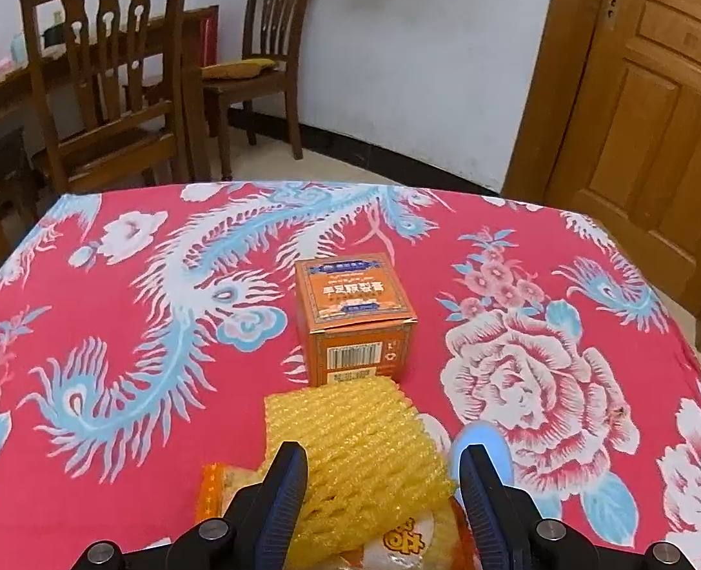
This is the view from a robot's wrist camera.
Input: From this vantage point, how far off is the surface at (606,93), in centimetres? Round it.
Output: Roughly 109 centimetres
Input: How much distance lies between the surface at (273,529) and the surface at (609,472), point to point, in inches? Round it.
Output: Roughly 6 inches
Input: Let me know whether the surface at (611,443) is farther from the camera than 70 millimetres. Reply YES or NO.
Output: YES
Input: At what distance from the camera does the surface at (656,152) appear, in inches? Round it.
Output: Roughly 41 inches
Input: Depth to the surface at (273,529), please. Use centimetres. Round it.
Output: Roughly 8 centimetres
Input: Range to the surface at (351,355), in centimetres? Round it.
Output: Roughly 16 centimetres
